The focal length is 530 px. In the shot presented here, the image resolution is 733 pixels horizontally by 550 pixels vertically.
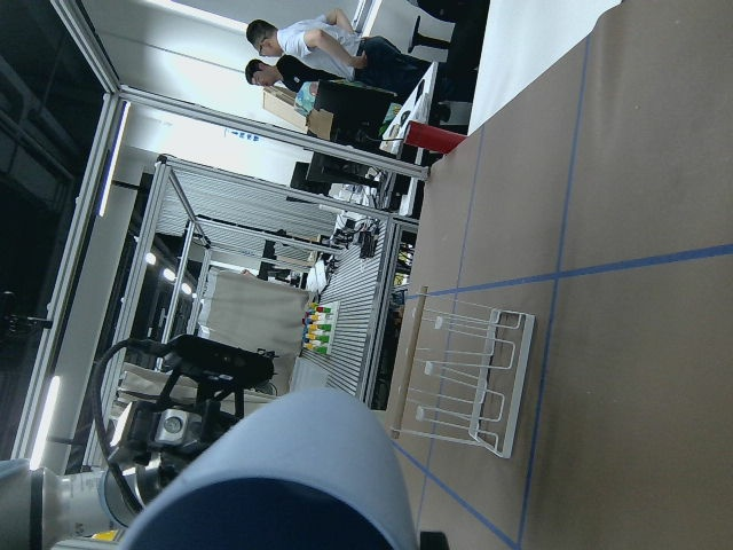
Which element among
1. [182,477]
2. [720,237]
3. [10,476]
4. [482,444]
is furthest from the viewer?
[482,444]

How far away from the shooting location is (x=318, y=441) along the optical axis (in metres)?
0.133

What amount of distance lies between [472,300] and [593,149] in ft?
1.369

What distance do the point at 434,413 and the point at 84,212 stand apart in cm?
103.6

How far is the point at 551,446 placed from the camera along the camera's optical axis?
0.725 m

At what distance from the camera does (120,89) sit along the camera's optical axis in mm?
1432

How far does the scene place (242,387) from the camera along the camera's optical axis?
0.454 metres

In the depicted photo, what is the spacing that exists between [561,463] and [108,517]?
1.777 ft

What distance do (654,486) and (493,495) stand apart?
348mm

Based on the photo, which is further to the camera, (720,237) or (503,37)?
(503,37)

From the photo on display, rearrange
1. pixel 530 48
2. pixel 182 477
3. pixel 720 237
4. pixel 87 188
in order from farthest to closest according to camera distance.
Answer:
pixel 87 188, pixel 530 48, pixel 720 237, pixel 182 477

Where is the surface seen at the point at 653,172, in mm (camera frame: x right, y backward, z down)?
(346, -636, -122)

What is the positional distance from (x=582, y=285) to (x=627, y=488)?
267mm

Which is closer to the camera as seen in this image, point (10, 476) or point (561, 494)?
point (10, 476)

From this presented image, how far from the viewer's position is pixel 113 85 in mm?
1394

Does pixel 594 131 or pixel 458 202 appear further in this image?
pixel 458 202

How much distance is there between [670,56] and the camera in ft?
2.123

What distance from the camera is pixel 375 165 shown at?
1580 millimetres

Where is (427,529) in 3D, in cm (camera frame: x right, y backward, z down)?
(12.3, -106.9, 52.0)

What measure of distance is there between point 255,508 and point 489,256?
92.8cm

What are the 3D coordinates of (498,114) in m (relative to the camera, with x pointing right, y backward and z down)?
(0.290, -1.163, -0.351)

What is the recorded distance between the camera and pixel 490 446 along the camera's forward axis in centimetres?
88.1

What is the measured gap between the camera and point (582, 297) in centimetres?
72.4
